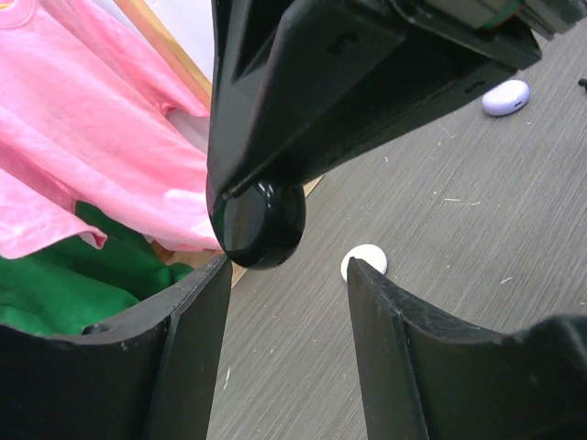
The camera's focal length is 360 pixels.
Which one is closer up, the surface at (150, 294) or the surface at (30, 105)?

the surface at (30, 105)

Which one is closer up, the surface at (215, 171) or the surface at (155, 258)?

the surface at (215, 171)

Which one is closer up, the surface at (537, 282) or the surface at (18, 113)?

the surface at (537, 282)

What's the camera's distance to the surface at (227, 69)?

approximately 9.9 centimetres

